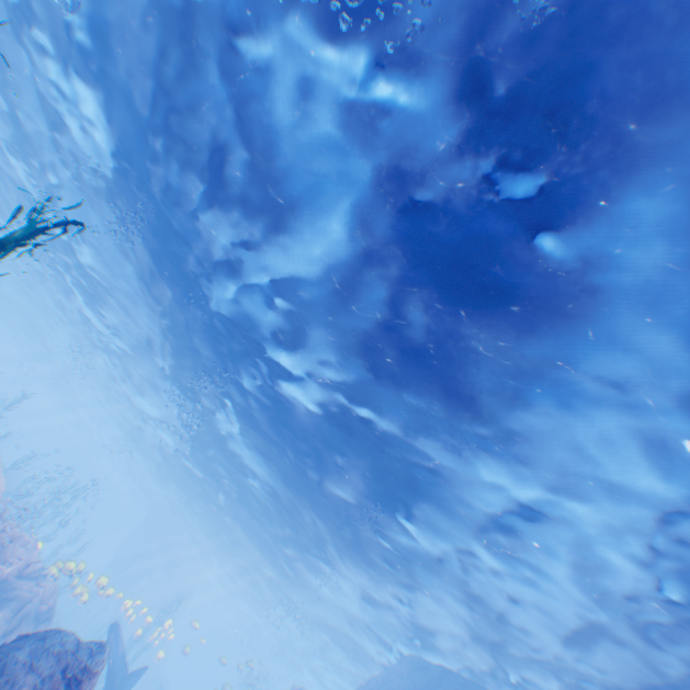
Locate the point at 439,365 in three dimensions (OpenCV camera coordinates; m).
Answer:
(2.36, 0.52, 8.83)

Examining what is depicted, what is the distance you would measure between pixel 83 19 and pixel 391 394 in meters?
14.2

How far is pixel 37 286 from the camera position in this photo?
28162 millimetres

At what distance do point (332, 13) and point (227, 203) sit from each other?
18.1ft

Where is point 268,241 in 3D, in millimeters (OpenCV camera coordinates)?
(-2245, -3011, 10216)

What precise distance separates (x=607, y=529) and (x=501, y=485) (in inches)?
92.5

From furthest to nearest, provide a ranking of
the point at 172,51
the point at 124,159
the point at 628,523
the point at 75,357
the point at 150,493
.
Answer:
the point at 150,493
the point at 75,357
the point at 124,159
the point at 172,51
the point at 628,523

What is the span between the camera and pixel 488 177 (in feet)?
20.3

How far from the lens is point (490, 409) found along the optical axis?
8.57m

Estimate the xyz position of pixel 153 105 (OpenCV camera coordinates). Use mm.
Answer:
(-5640, -7022, 10241)

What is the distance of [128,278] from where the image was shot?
56.1 feet

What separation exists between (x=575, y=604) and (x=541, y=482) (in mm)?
4662

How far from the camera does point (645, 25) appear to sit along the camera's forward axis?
4.40m

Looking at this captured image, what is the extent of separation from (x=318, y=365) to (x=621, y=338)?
8.00 m

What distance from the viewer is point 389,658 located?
22112 millimetres

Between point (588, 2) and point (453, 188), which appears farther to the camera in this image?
point (453, 188)

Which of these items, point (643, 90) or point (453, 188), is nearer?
point (643, 90)

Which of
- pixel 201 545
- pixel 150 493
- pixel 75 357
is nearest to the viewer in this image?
pixel 75 357

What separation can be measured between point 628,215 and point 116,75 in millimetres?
13772

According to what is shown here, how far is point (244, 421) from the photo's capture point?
17.5 metres

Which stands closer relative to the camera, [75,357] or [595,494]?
[595,494]

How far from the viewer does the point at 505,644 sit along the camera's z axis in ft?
44.0

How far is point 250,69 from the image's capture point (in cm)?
785
